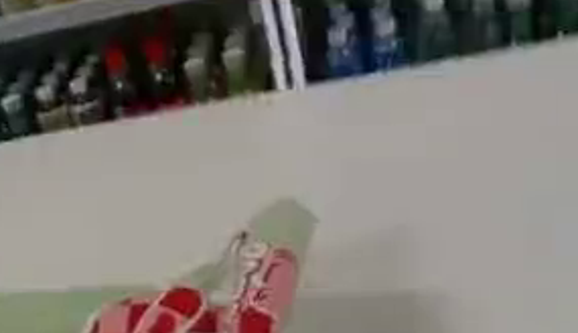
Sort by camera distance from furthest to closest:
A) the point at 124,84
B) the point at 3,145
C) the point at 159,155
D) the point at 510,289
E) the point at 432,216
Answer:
the point at 124,84 > the point at 3,145 > the point at 159,155 > the point at 432,216 > the point at 510,289

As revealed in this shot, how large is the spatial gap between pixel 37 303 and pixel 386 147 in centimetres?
19.6

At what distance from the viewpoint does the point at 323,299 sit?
27.1cm

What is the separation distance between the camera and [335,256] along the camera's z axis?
29.4cm

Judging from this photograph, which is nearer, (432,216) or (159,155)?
(432,216)

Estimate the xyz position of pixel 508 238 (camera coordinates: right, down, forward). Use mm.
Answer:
(90, 30, 284)

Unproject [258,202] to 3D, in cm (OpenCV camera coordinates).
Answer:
(-1.6, 1.9, 34.5)

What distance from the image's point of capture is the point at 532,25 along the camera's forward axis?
118.5 cm

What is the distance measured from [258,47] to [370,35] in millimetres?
196

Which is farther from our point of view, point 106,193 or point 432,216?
point 106,193

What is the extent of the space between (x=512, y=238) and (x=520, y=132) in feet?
0.294

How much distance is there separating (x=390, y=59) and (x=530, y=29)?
0.234 meters

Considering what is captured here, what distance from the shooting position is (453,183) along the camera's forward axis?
12.88 inches

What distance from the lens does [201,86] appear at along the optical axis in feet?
3.962

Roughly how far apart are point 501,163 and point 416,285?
9.8cm

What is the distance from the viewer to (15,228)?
1.210 feet

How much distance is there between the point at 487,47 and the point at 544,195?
910 millimetres

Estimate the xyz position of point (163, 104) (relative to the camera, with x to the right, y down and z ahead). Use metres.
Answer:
(-0.230, -0.111, 1.221)

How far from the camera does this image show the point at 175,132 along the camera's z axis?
437 millimetres

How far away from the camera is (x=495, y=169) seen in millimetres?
331

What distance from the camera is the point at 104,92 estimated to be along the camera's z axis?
123.7 cm

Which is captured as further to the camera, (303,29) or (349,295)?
(303,29)

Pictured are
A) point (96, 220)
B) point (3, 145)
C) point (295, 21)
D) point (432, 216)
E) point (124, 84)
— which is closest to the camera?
point (432, 216)
